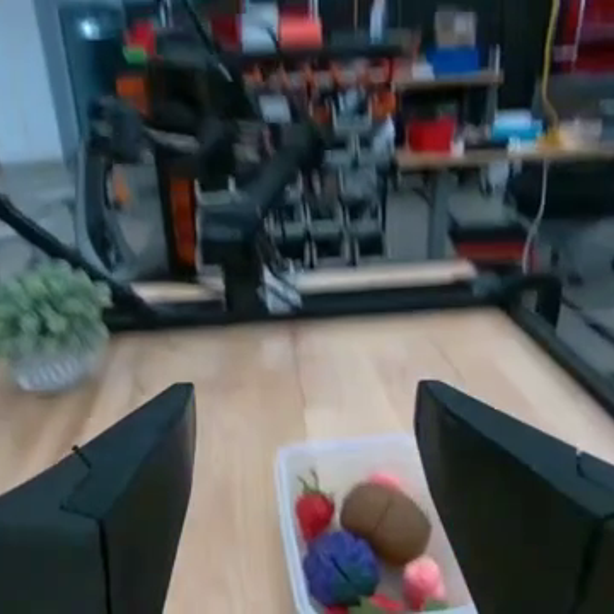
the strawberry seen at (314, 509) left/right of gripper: Right.
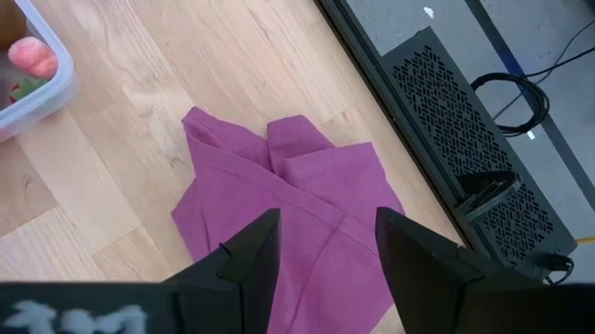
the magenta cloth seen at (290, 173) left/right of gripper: Left.
